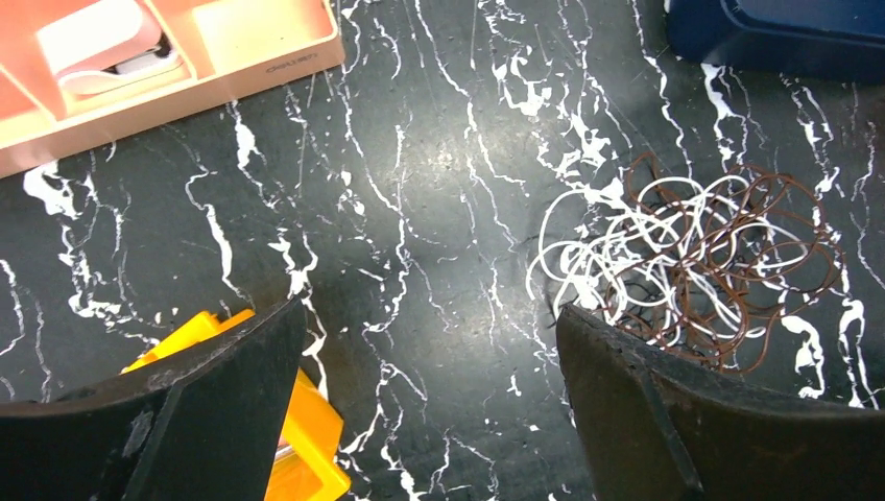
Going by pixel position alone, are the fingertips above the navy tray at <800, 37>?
no
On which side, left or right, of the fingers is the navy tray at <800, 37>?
right
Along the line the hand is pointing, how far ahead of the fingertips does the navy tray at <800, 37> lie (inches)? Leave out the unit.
7.3
